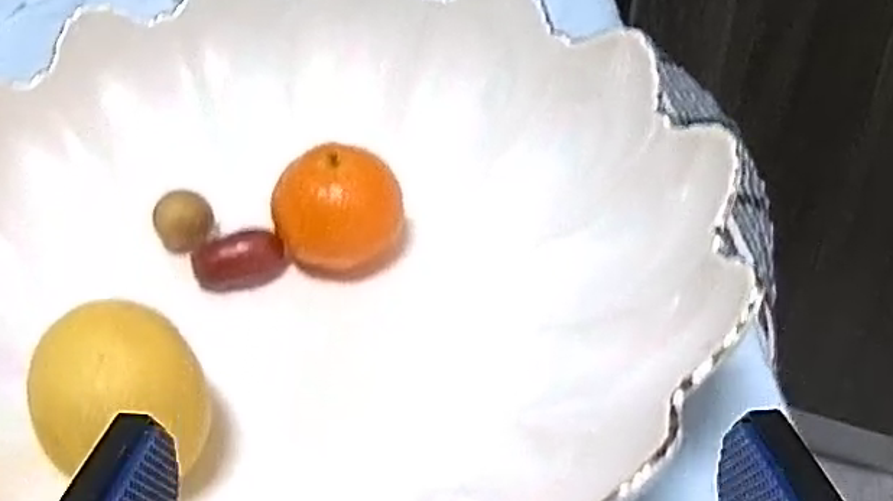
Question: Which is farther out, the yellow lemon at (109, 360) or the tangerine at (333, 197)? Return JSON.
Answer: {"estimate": "tangerine"}

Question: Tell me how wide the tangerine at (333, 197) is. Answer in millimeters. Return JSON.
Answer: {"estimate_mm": 47}

